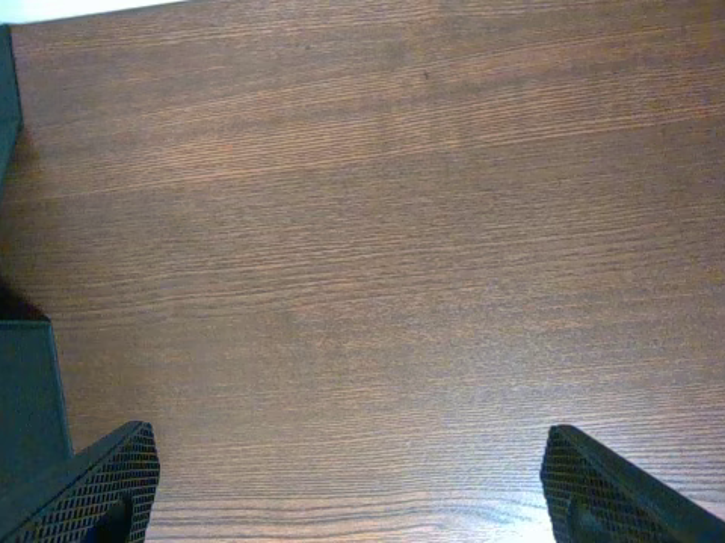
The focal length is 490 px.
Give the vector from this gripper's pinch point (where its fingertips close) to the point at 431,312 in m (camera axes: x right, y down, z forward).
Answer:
(0.053, -0.004, 0.268)

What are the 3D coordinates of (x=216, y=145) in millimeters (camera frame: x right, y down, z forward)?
(-113, -98, 376)

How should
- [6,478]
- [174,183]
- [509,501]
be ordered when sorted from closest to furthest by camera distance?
[6,478] < [509,501] < [174,183]

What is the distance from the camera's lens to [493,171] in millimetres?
368

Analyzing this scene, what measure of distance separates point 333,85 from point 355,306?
172 millimetres

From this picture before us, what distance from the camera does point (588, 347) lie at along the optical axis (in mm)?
357

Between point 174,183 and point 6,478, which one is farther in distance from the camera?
point 174,183

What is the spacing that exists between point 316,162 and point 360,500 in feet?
0.828

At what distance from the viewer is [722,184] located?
1.190ft

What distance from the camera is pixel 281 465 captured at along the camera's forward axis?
1.175 feet

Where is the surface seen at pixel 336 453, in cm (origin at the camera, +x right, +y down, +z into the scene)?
(-1.9, 13.3, 35.8)

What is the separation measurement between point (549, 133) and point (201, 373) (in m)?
0.316

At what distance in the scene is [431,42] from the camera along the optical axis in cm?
37.6

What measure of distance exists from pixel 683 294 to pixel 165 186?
394 mm

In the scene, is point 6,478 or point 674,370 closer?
point 6,478

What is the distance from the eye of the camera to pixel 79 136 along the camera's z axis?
1.249 ft

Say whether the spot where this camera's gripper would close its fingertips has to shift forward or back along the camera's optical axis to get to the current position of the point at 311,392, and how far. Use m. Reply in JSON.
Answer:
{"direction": "forward", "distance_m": 0.266}

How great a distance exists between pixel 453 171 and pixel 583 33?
0.476ft

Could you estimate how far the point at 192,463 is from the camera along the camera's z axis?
14.18 inches

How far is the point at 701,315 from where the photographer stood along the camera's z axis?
35.7cm

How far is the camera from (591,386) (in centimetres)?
35.5

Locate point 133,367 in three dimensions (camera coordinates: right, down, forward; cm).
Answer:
(-17.4, 7.3, 36.7)

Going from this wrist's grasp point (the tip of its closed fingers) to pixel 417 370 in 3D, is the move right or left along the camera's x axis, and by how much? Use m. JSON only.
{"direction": "right", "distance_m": 0.043}

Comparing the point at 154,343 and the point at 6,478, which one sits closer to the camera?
the point at 6,478

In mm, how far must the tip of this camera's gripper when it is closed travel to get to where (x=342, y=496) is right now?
291

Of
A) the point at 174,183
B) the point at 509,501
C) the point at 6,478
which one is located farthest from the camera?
the point at 174,183

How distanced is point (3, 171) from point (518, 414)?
418mm
